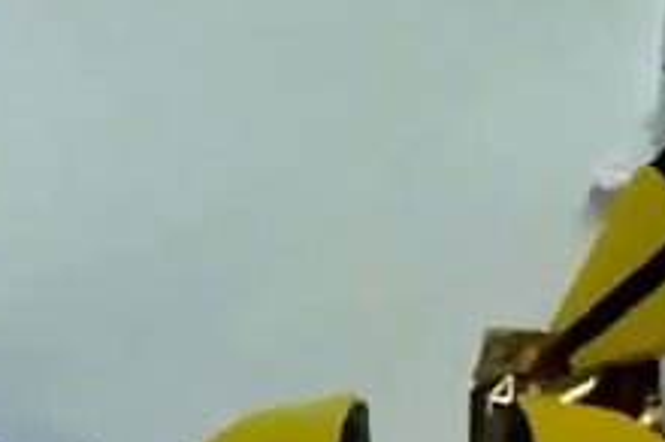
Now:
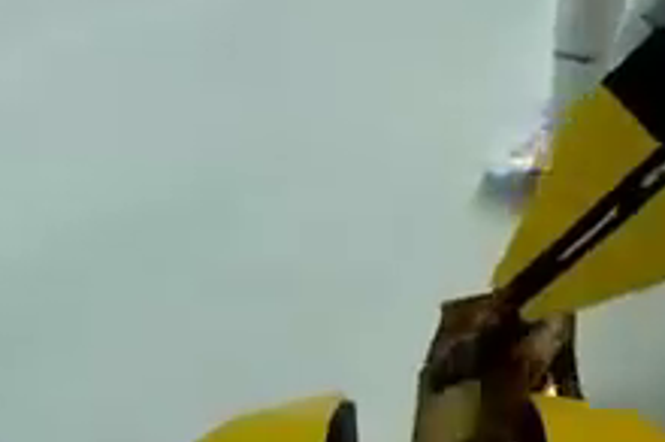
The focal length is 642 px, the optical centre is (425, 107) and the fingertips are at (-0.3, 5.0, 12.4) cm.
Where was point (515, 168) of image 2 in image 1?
[619, 182]
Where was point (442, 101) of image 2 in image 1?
[546, 112]
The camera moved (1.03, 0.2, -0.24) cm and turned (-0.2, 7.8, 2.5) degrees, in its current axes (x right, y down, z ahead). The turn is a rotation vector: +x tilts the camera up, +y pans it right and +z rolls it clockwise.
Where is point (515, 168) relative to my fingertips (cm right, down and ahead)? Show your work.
Match in image 1: (619, 182)
Lens distortion: too large to triangulate
Estimated depth ~ 29.5 cm
Right of the camera = (x - centre x) * depth / focal length = (515 - 425) * 29.5 / 642 = 4.1 cm
Down from the camera = (y - centre y) * depth / focal length = (168 - 107) * 29.5 / 642 = 2.8 cm
Offset = (right, down, depth) - fingertips = (4.1, 2.8, 29.5) - (-0.3, 5.0, 12.4) = (4.4, -2.2, 17.1) cm
Between the fingers? no
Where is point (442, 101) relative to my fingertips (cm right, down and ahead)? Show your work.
Match in image 1: (546, 112)
Lens distortion: too large to triangulate
Estimated depth ~ 38.7 cm
Right of the camera = (x - centre x) * depth / focal length = (442 - 425) * 38.7 / 642 = 1.0 cm
Down from the camera = (y - centre y) * depth / focal length = (101 - 107) * 38.7 / 642 = -0.4 cm
Offset = (right, down, depth) - fingertips = (1.0, -0.4, 38.7) - (-0.3, 5.0, 12.4) = (1.3, -5.4, 26.3) cm
Between the fingers? no
